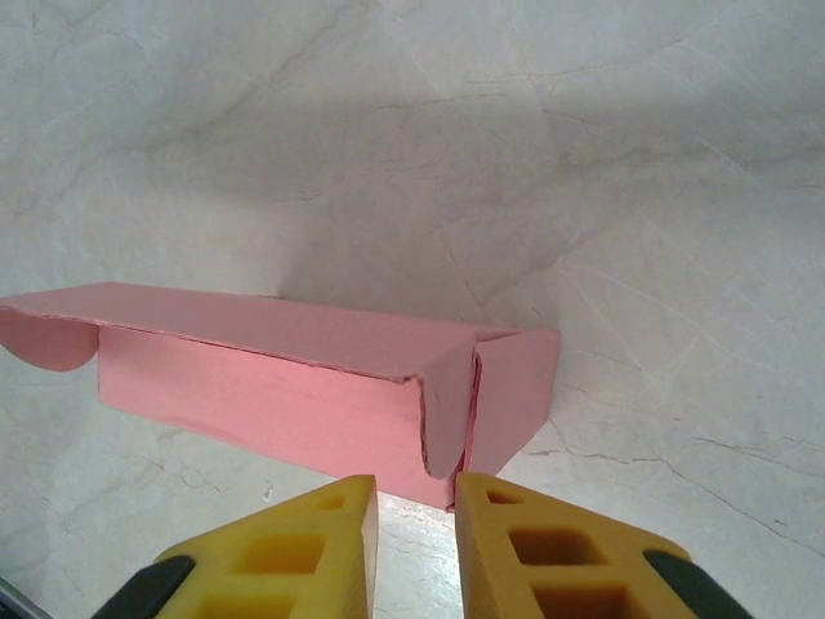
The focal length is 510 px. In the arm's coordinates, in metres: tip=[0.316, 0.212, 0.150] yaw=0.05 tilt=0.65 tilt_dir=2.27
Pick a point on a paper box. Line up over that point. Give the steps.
Paper box: pixel (258, 387)
Going straight down, the gripper lands at: (496, 442)
Gap right in the image ~ -0.068 m
Gap up in the image ~ 0.015 m
Image right, in the arm's axes = (cos(yaw), sin(yaw)) = (cos(0.05), sin(0.05)) = (0.999, 0.050)
Image up, in the arm's axes = (-sin(yaw), cos(yaw)) = (-0.050, 0.999)
Move = gap right * image right + gap up * image up = -0.068 * (0.999, 0.050) + 0.015 * (-0.050, 0.999) = (-0.069, 0.012) m
Goal = tip + move = (0.316, 0.212) + (-0.069, 0.012) = (0.247, 0.224) m
Length of the move = sqrt((-0.069)**2 + 0.012**2) = 0.070 m
Lined up before moving (within 0.02 m)? 0.070 >= 0.02, so no
